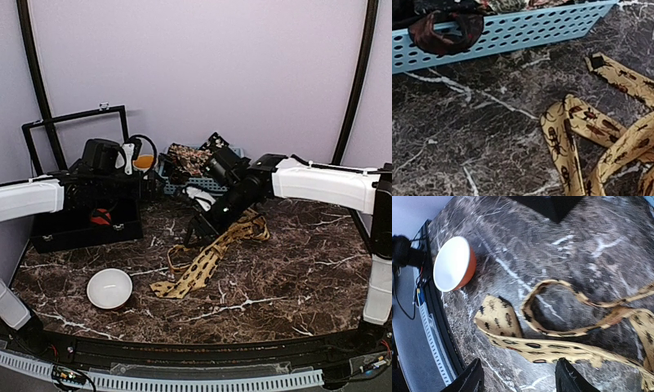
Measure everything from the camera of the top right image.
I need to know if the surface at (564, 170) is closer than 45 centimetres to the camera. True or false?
true
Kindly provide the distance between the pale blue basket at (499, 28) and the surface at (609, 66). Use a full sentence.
The estimated distance from the surface at (609, 66) to the pale blue basket at (499, 28) is 173 millimetres.
